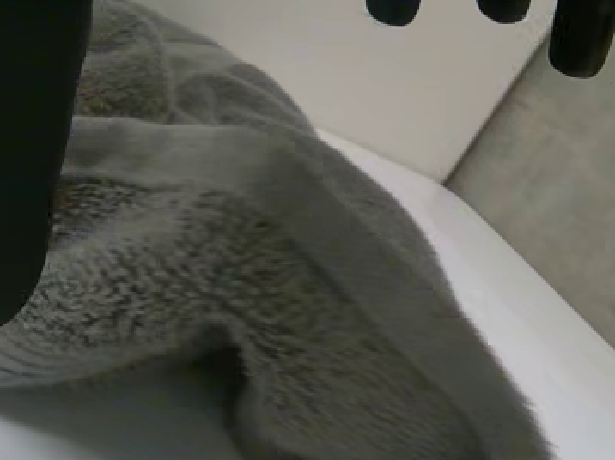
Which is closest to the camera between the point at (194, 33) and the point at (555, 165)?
point at (194, 33)
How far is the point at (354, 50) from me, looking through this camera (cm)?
71.2
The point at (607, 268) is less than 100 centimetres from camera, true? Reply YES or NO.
YES
